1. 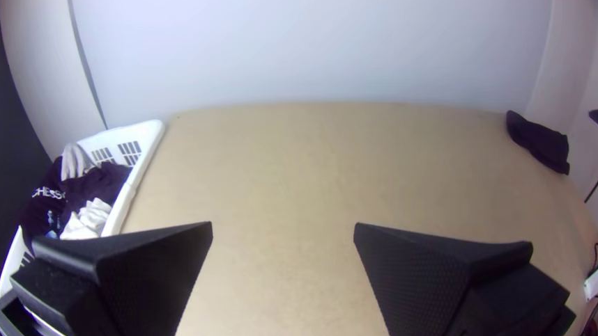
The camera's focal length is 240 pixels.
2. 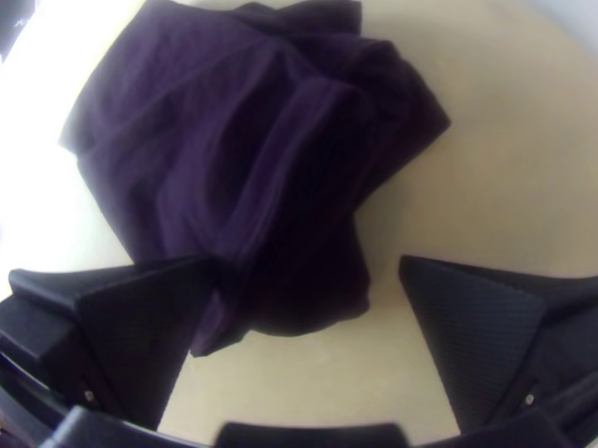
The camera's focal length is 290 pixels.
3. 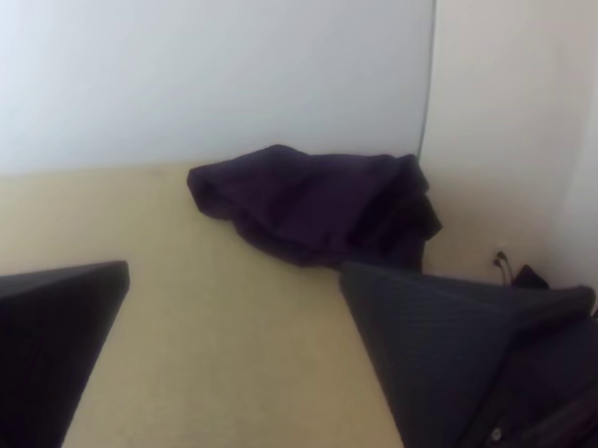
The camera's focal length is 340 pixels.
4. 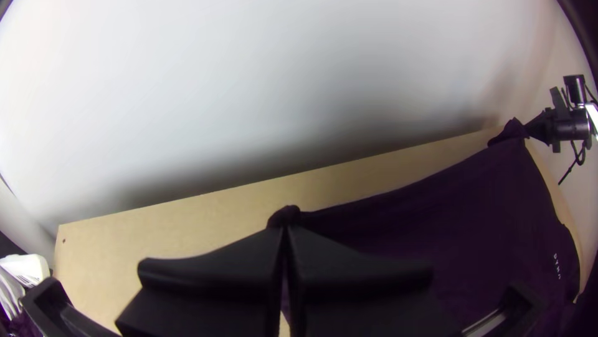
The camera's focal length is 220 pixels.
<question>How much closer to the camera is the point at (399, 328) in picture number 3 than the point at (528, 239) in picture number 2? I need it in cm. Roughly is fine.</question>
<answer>8 centimeters</answer>
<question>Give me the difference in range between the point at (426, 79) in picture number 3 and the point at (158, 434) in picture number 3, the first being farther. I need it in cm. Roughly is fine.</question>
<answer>Approx. 53 centimeters</answer>
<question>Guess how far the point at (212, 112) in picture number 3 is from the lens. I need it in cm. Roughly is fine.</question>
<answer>Approx. 62 centimeters</answer>
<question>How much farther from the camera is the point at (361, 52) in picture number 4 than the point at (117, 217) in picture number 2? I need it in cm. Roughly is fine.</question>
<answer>12 centimeters</answer>
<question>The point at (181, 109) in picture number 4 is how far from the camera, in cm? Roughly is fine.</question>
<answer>Approx. 25 centimeters</answer>
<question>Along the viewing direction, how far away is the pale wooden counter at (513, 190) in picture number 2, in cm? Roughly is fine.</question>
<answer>Approx. 17 centimeters</answer>
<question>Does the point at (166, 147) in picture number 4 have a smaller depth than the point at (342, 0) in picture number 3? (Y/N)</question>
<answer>Y</answer>
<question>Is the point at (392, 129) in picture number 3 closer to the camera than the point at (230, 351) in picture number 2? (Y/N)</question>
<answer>N</answer>
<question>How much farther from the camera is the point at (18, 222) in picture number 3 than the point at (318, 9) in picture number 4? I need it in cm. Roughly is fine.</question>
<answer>15 centimeters</answer>
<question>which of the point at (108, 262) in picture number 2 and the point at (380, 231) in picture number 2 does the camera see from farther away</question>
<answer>The point at (108, 262) in picture number 2</answer>
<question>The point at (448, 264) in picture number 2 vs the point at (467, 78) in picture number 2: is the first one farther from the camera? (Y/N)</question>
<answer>N</answer>
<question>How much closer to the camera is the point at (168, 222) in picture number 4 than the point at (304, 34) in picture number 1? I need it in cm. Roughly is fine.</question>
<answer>37 centimeters</answer>
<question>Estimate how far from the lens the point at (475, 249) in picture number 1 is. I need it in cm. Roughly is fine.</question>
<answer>Approx. 5 centimeters</answer>
